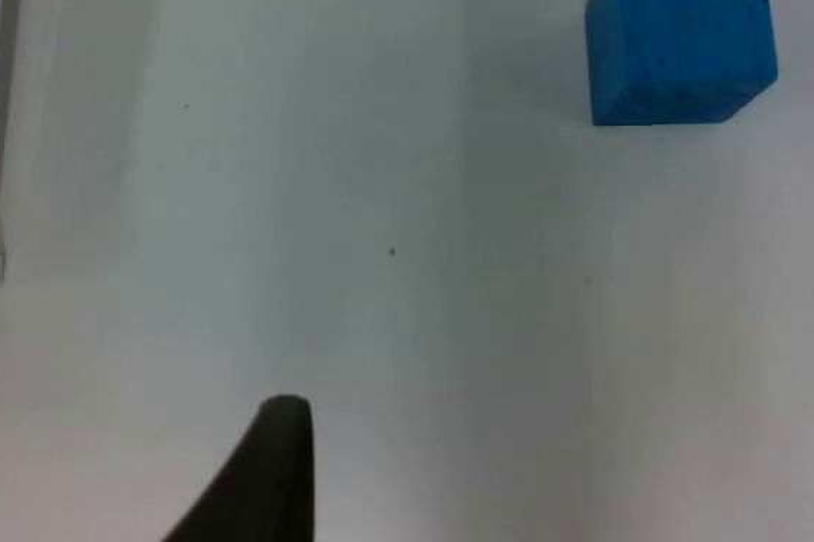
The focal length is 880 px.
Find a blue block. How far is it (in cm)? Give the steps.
Position in the image: (681, 32)
Opposite edges: (586, 38), (773, 29)
Size in the image = √((773 - 586)² + (38 - 29)²) = 187 px
True size ≈ 6.8 cm
Distance from the camera = focal length · true size / size in the image = 880 · 6.8 / 187 = 32.0 cm
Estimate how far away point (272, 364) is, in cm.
32.7
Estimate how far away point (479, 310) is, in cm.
32.7
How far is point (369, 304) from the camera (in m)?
0.33
